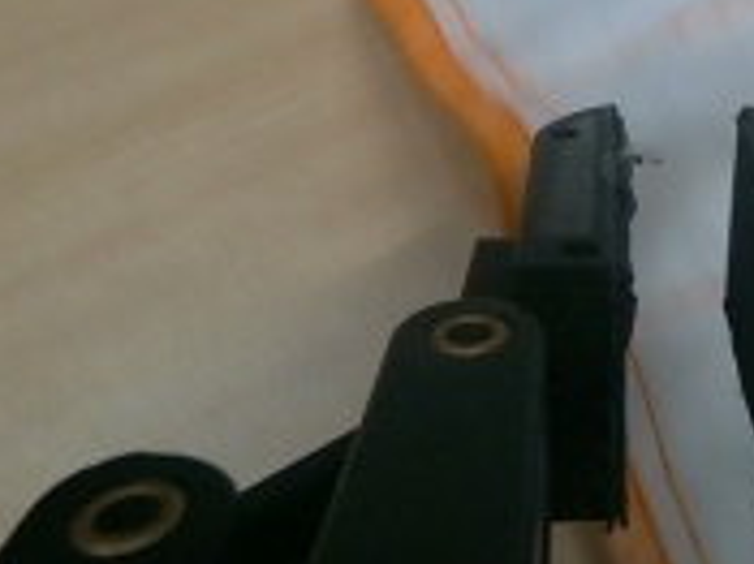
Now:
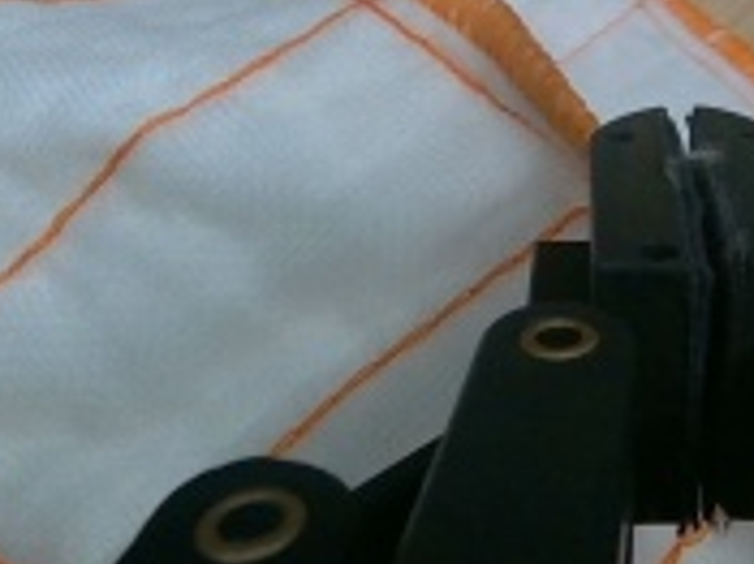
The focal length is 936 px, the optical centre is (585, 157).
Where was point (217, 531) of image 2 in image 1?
on the gripper
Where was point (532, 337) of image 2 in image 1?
on the gripper
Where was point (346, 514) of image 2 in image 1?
on the gripper
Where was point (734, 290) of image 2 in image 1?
on the gripper
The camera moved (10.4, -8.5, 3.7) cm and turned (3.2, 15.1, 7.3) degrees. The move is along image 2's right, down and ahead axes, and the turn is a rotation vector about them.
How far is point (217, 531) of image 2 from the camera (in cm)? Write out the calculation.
Same point in image 1: it moves with the camera, so can't triangulate
Depth ≈ 5.7 cm
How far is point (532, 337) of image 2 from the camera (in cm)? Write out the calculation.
Same point in image 1: it moves with the camera, so can't triangulate
Depth ≈ 7.4 cm
